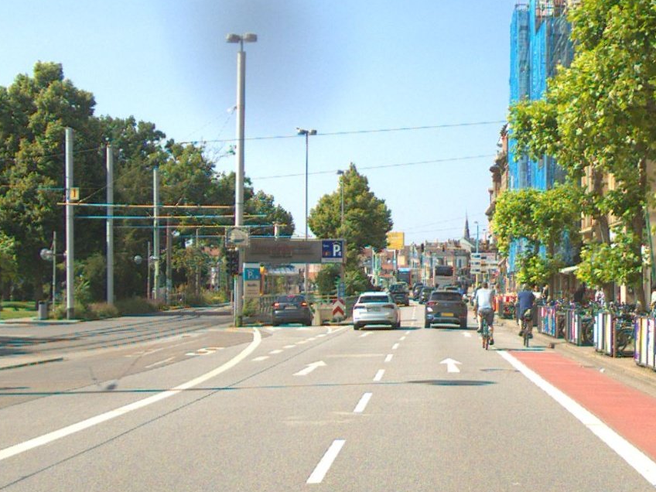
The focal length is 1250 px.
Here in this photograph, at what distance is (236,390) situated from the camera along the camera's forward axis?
20.8m

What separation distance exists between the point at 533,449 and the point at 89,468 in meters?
4.20

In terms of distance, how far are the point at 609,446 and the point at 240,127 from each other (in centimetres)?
4711

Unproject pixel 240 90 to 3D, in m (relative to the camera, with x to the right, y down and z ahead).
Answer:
(-3.94, -6.82, 58.56)

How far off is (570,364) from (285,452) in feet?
54.5

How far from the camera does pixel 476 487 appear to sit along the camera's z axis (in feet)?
31.9

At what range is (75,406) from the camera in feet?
60.3

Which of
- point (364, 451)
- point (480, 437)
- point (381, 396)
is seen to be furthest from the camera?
point (381, 396)

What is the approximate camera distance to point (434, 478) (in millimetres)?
10327

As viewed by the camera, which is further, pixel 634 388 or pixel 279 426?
pixel 634 388

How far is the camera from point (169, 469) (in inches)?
440

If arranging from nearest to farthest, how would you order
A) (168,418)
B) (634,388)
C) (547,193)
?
(168,418) → (634,388) → (547,193)

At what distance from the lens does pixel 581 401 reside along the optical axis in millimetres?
17889

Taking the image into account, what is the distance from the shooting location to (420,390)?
1978cm

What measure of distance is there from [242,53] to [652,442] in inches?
1878

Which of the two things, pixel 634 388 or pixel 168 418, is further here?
pixel 634 388

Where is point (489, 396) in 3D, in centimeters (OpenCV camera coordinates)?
(239, 213, 1843)

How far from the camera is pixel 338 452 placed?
39.6 feet

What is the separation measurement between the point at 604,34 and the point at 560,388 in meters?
5.89

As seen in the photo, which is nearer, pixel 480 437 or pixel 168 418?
pixel 480 437

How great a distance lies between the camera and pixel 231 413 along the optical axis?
1652 cm

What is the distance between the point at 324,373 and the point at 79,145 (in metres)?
59.7

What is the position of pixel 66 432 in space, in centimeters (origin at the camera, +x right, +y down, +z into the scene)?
(-298, 205, 1477)
